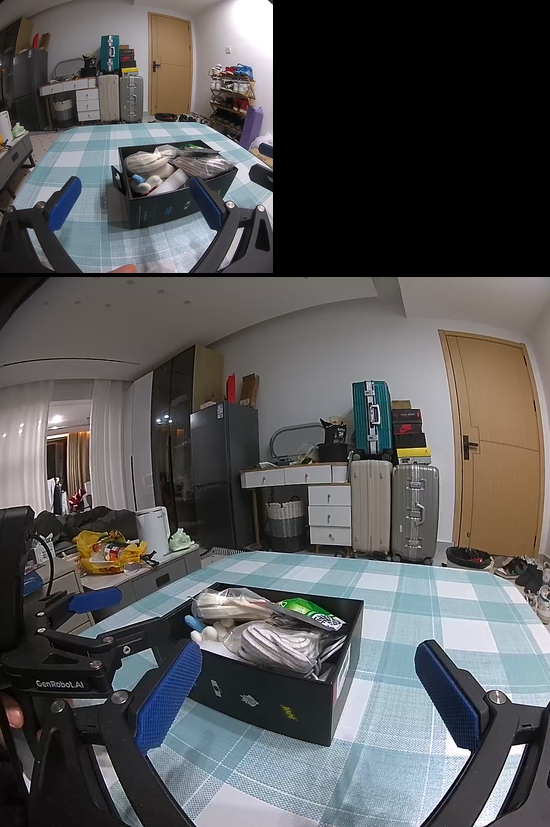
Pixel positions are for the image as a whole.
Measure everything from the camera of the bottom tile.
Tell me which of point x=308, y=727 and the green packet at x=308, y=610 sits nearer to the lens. Pretty sure it's point x=308, y=727.
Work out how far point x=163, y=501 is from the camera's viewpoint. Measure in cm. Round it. I'd say 308 centimeters.
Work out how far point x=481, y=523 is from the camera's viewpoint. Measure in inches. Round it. Estimated at 69 inches.
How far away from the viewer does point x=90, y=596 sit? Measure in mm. Approximately 202 millimeters.
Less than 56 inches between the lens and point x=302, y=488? no
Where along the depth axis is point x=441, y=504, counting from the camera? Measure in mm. It's roughly 1923 millimeters from the lens.
